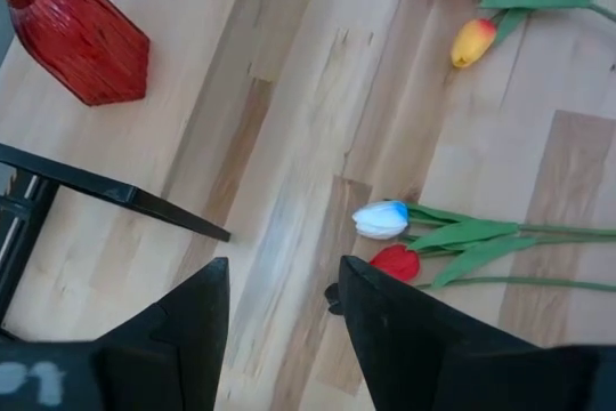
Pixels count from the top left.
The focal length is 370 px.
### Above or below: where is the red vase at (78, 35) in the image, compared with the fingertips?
Above

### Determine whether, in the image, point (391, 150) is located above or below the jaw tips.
Above

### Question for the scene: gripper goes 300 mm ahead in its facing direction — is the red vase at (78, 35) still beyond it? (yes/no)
No

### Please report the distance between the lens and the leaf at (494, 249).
Roughly 317 mm

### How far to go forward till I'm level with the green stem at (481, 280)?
Roughly 183 mm

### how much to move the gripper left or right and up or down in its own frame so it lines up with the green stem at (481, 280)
187 mm right, then 112 mm down

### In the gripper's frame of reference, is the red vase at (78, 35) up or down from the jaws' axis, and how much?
78 mm up

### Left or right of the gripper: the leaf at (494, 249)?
Right

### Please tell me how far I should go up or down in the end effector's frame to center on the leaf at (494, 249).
86 mm down

